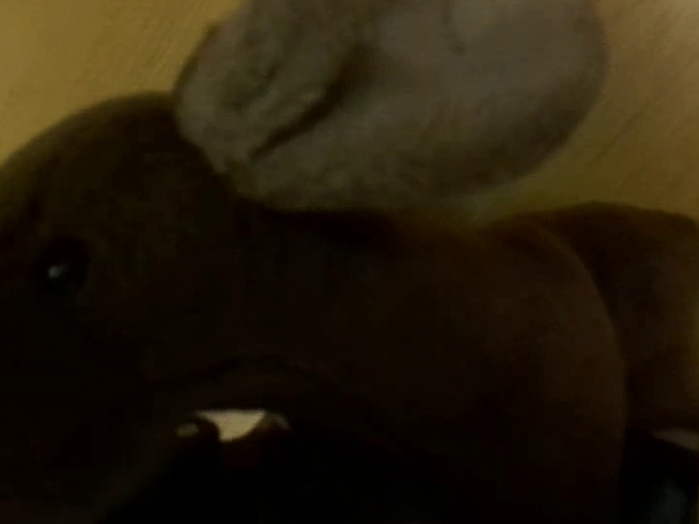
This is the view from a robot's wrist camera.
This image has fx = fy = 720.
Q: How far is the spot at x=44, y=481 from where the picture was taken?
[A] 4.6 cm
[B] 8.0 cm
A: B
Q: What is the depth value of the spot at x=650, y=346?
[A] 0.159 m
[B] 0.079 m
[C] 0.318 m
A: A
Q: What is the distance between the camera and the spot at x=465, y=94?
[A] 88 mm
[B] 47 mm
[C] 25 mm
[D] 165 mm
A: A
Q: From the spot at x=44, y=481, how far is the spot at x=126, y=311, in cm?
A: 2.2 cm
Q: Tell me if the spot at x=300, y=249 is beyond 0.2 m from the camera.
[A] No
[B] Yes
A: A
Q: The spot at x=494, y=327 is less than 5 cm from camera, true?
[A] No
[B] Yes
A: A
